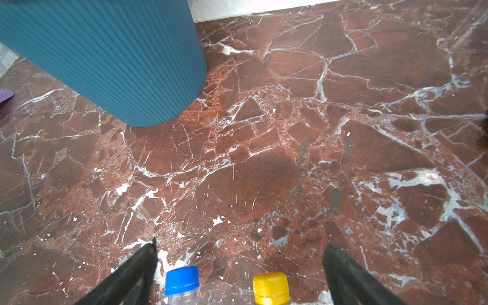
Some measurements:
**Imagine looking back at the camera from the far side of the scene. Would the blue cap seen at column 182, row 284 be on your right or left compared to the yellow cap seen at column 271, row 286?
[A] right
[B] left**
A

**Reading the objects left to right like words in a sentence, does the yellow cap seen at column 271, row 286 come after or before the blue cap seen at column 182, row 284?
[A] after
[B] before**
A

